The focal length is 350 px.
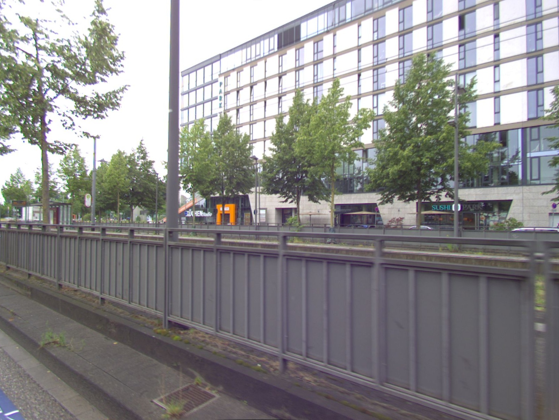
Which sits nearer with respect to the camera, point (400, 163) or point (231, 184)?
point (400, 163)

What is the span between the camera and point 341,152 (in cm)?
1509

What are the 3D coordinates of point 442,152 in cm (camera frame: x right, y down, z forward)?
(978, -339, 2162)

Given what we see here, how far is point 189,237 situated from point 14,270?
14.5m

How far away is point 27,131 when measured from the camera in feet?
23.8

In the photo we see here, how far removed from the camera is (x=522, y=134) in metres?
32.5

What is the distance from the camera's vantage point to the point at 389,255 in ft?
37.8

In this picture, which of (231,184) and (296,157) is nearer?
(296,157)

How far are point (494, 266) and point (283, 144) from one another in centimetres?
2073

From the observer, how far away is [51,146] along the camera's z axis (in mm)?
7342

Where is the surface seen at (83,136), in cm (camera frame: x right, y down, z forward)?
(-459, -167, 789)

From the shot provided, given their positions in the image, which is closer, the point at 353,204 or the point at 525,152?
the point at 525,152

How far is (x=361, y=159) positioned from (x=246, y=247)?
6.50 metres

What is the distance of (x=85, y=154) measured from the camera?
30.9 m

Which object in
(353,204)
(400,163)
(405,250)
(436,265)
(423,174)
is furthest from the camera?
(353,204)

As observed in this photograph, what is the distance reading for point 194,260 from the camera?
38.6ft

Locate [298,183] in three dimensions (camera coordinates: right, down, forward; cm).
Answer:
(166, -233, 3143)

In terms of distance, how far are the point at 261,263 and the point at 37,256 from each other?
20.8ft

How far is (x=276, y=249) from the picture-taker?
14.4 meters

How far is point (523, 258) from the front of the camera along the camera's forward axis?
9733 millimetres

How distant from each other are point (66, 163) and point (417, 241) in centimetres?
3392

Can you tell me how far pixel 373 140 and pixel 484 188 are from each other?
48.2 ft

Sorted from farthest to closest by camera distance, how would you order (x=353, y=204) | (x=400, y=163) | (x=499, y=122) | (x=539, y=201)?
(x=353, y=204) > (x=499, y=122) > (x=539, y=201) > (x=400, y=163)
